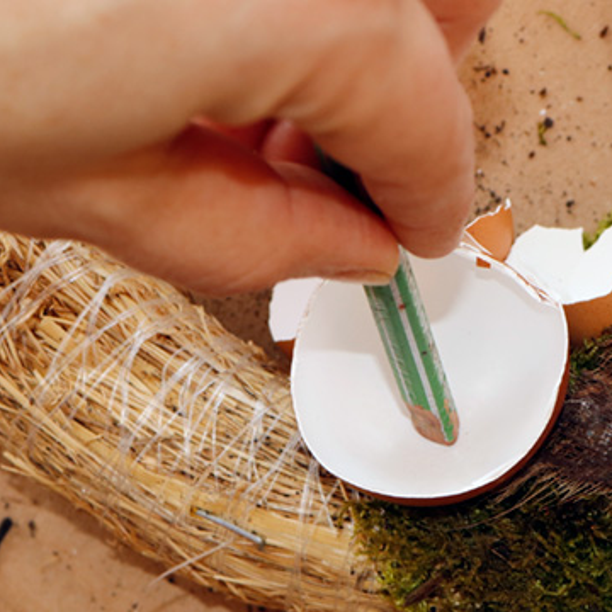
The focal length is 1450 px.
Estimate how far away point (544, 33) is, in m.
0.282
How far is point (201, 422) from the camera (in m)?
0.227
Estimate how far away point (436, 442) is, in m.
0.218
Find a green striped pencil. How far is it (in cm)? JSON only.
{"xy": [407, 335], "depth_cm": 19.5}
